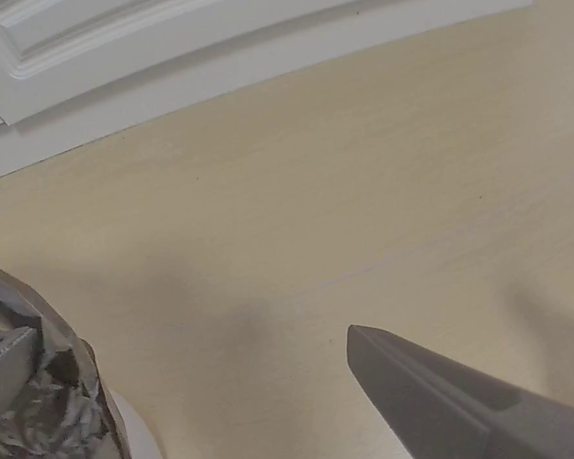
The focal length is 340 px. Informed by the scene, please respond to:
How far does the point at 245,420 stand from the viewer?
0.241 meters

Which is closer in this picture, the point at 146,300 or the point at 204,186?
the point at 146,300

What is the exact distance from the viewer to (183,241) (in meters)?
0.307

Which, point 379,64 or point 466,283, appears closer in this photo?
point 466,283

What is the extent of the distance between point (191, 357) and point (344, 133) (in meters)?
0.259

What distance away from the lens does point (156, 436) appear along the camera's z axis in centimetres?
23.6

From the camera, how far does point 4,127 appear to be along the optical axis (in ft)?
0.962

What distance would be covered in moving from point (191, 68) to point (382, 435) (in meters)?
0.385

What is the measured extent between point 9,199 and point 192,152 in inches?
10.17

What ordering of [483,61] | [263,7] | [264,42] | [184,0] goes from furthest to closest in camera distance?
1. [483,61]
2. [264,42]
3. [263,7]
4. [184,0]

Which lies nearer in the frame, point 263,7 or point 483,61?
point 263,7

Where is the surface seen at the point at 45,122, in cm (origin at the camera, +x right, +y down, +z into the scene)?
(-28.3, -12.1, 31.6)

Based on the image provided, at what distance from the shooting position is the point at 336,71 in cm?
39.4

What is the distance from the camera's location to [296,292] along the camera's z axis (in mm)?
284

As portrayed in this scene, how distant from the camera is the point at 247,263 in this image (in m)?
0.296

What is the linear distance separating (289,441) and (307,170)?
9.15 inches

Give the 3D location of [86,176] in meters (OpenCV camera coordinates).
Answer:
(-0.234, -0.058, 0.347)

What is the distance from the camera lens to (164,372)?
256 mm

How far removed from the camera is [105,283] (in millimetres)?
290

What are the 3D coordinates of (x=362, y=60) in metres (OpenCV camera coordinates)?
(0.104, -0.206, 0.401)

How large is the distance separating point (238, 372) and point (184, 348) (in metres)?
0.048

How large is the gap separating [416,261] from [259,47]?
0.274 meters

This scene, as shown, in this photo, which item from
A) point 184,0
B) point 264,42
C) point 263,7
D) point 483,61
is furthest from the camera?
point 483,61
